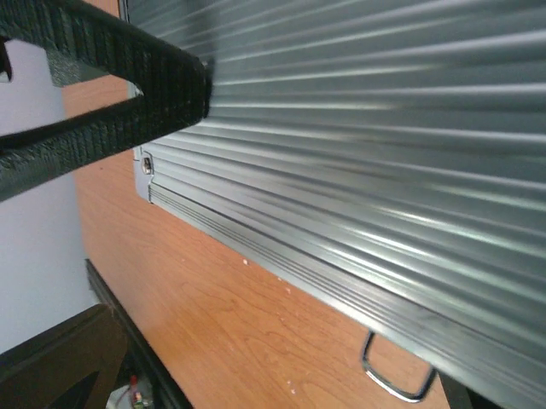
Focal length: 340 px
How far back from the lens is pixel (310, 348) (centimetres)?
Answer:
approx. 16.7cm
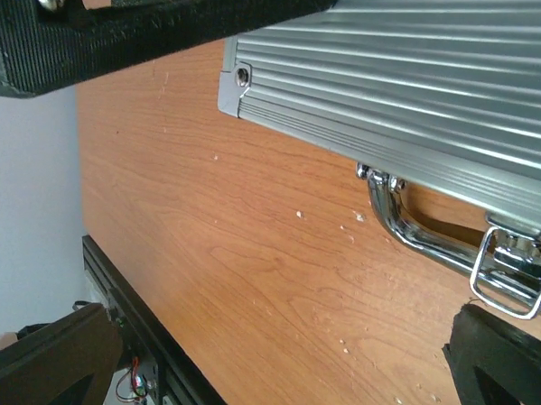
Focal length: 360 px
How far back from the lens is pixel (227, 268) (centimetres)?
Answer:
approx. 27.1cm
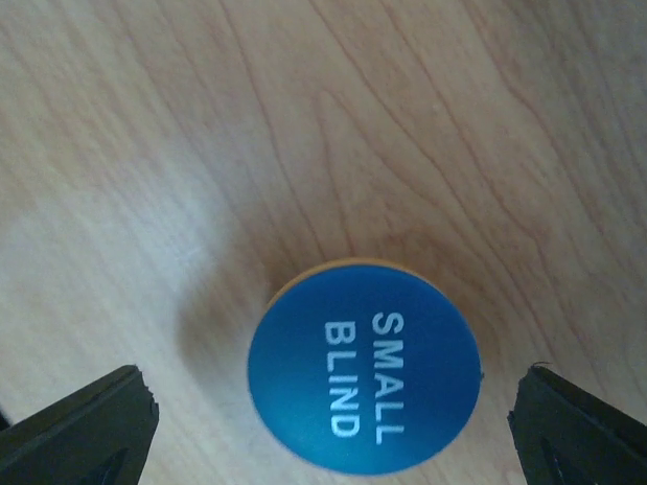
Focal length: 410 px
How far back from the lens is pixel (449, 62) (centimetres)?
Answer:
approx. 8.7cm
